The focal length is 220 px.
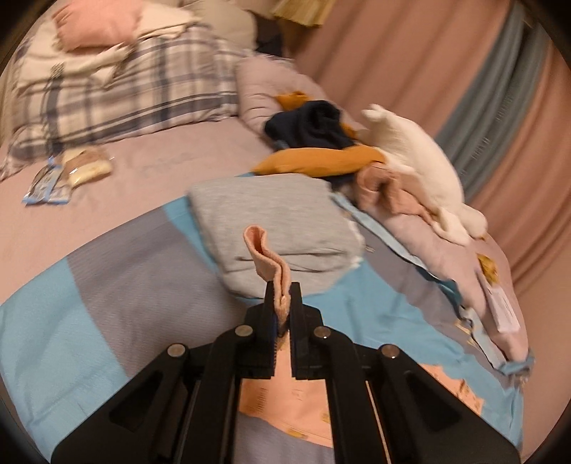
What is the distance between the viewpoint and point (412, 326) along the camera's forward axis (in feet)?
1.075

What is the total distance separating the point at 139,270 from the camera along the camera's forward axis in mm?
221

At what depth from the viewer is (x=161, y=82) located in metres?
0.372

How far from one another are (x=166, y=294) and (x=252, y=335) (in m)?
0.200

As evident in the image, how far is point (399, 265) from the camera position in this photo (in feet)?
1.481

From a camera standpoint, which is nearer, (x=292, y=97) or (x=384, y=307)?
(x=384, y=307)

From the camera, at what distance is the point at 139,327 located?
0.179 meters

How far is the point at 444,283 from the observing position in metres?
0.446

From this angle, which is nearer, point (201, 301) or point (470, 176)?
point (201, 301)

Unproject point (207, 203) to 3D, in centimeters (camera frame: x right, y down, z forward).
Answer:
(-10.9, -4.2, 28.7)

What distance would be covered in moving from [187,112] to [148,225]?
38.5cm

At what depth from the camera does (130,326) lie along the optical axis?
0.571 feet

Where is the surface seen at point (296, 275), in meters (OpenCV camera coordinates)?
(0.013, 0.058, 0.299)

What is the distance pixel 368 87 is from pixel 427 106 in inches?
14.32

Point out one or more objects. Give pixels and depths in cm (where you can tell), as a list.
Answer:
- folded grey garment [271, 221]: 28.4 cm
- sleeve cuff [266, 257]

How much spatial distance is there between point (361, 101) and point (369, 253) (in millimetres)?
1083

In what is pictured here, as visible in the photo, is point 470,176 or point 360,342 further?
point 470,176

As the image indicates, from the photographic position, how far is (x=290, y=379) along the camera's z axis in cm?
20.8
